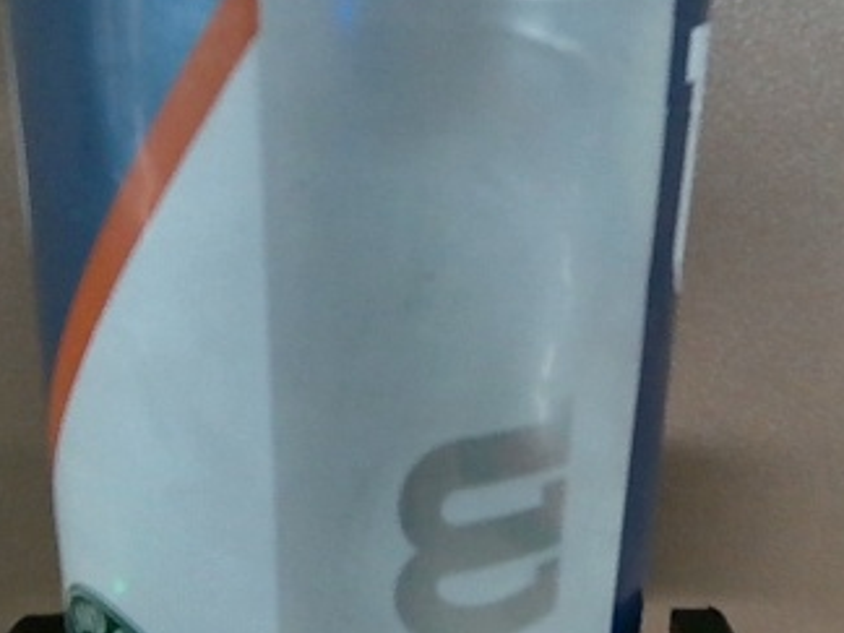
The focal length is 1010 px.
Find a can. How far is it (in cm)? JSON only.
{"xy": [358, 285], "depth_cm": 9.5}
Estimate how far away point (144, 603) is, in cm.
10.7
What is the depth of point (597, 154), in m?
0.103
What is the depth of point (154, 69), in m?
0.091
